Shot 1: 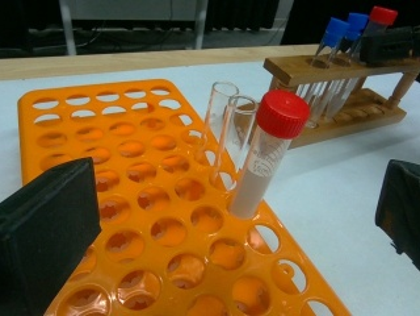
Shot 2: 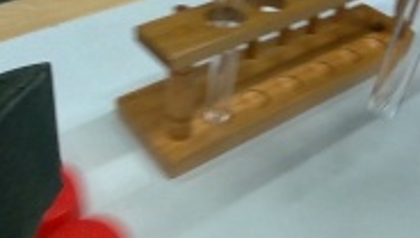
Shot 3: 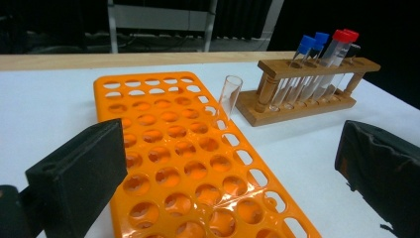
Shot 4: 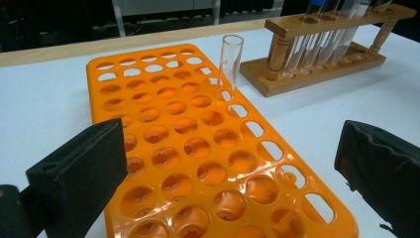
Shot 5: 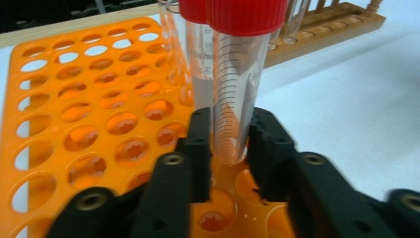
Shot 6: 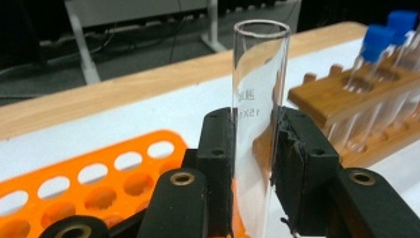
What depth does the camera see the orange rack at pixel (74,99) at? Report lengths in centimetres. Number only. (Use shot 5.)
13.7
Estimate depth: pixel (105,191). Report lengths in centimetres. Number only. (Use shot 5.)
6.1
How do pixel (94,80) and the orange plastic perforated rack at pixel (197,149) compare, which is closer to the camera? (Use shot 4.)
orange plastic perforated rack at pixel (197,149)
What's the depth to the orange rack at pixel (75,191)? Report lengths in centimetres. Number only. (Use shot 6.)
17.6
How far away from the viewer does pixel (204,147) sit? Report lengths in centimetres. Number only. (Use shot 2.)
29.3
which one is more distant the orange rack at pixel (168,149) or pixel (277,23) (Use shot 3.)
pixel (277,23)
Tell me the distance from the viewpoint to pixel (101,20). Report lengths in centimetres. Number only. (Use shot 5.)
36.6
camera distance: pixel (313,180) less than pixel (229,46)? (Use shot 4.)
yes
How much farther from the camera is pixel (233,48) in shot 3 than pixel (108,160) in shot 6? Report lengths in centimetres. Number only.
210.1
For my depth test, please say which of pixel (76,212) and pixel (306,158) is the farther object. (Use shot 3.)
pixel (306,158)
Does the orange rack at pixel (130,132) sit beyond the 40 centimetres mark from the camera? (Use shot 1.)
no
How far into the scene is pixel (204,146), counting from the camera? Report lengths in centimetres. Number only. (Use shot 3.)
20.0
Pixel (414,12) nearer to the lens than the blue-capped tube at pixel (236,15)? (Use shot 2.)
yes
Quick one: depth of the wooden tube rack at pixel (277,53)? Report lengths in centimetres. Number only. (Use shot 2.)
36.3
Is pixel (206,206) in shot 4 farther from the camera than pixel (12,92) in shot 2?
yes
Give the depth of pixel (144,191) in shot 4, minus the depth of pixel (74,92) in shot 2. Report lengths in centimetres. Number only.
-22.2
